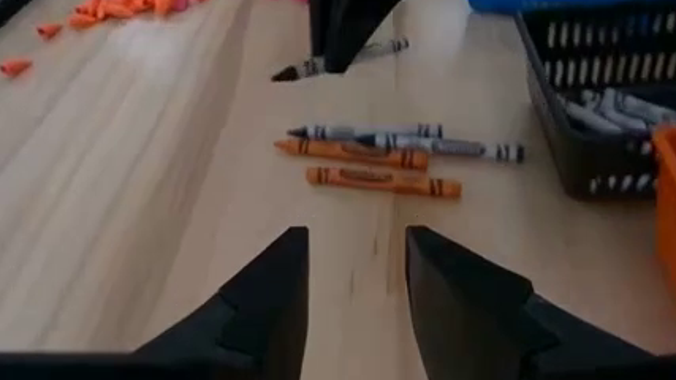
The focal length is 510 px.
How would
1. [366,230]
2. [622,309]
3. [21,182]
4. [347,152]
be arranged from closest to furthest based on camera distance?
[622,309] < [366,230] < [347,152] < [21,182]

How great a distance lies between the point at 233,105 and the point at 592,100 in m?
0.22

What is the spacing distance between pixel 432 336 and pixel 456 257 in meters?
0.01

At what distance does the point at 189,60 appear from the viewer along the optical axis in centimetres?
39.8

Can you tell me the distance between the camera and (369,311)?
0.23 metres

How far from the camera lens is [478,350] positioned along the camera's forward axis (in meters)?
0.07

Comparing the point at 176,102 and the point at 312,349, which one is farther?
the point at 176,102

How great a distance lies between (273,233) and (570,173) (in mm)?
147

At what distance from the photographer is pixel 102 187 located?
0.30 meters

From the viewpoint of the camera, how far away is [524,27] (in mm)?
272

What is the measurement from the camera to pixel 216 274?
0.825 ft

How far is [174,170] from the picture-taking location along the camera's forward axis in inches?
12.17

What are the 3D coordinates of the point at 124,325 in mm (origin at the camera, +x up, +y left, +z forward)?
(-63, 99, 237)

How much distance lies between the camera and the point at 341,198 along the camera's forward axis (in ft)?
0.91

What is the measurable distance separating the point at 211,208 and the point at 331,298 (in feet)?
0.30

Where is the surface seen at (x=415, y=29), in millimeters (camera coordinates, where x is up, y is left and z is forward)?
(123, -59, 389)

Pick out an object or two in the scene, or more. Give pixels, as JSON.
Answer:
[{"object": "crayon", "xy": [382, 46]}]

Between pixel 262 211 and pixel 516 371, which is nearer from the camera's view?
pixel 516 371
